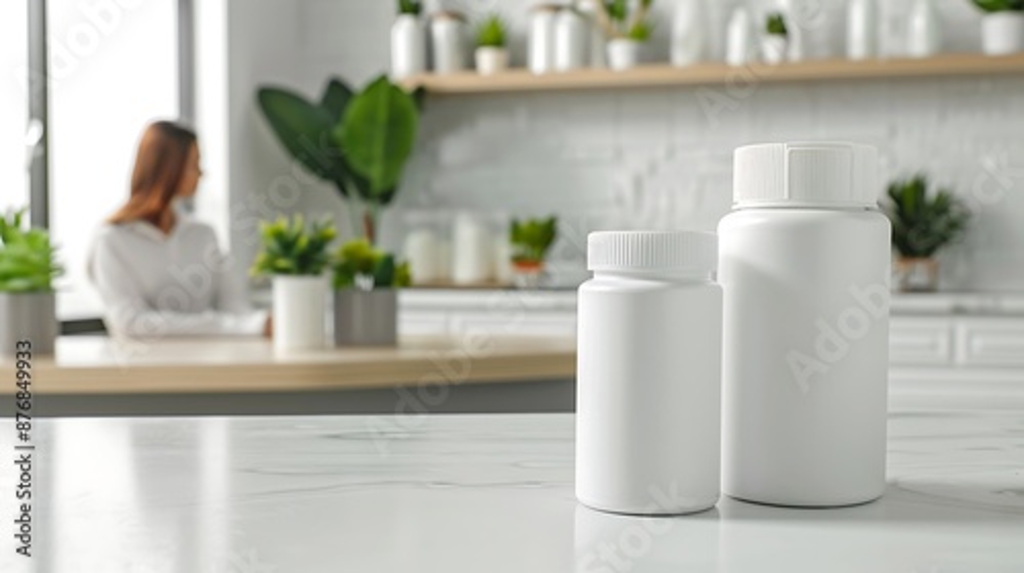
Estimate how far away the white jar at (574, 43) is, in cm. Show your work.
Edges: (571, 8), (570, 70)
Actual span ≈ 22.3 cm
Span in the image = √((571 − 570)² + (70 − 8)²) = 62 px
Focal length ≈ 1190 px
Depth = focal length × actual span / span in the image = 1190 × 22.3 / 62 = 428.0 cm
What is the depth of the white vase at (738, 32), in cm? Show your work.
Edges: (740, 5), (740, 65)
Actual span ≈ 20.8 cm
Span in the image = 65 − 5 = 60 px
Depth = focal length × actual span / span in the image = 1190 × 20.8 / 60 = 412.5 cm
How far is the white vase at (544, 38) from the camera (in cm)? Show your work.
Edges: (546, 3), (537, 73)
Actual span ≈ 25.9 cm
Span in the image = √((546 − 537)² + (73 − 3)²) = 71 px
Depth = focal length × actual span / span in the image = 1190 × 25.9 / 71 = 434.1 cm
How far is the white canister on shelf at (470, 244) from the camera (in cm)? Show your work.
Edges: (470, 211), (470, 285)
Actual span ≈ 27.5 cm
Span in the image = 285 − 211 = 74 px
Depth = focal length × actual span / span in the image = 1190 × 27.5 / 74 = 442.2 cm
